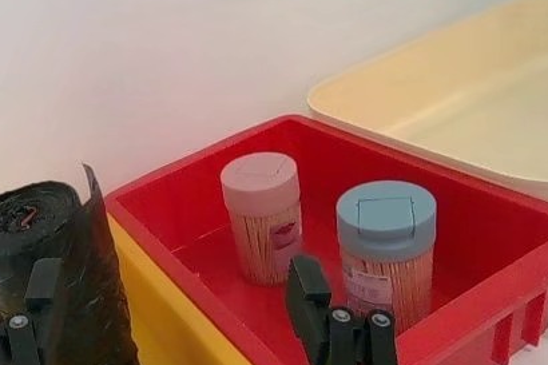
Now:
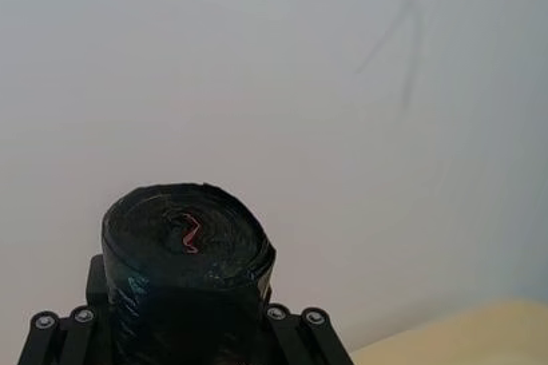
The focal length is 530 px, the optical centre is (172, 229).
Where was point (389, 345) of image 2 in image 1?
[396, 58]
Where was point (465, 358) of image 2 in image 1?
[494, 69]
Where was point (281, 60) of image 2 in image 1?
out of view
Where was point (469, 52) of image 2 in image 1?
out of view
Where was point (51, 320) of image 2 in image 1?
on the gripper
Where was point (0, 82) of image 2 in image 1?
out of view
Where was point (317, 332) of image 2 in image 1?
on the gripper
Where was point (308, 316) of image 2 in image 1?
on the gripper
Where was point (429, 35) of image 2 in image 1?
out of view
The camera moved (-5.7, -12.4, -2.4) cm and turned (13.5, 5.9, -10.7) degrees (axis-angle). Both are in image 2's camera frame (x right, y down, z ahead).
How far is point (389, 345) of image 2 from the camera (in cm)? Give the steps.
Same point in image 1: (396, 58)
Lens distortion: small
Without the rotation = (396, 58) rotated by (-13.5, -5.9, 10.7) degrees = (342, 227)
Parallax in y = 227 - 345 = -118 px
Pixels from centre = 227 - 229 = -2 px
Depth = (focal length * move down - pixels from centre * move ahead) / parallax = (530 * (-12.4) - (-2) * (-2.4)) / (-118) = (-6572 - 4.8) / (-118) = -6576.8 / (-118) = 55.7 cm
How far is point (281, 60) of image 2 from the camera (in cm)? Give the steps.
Same point in image 1: out of view, so can't triangulate
Estimated depth ~ 47.0 cm
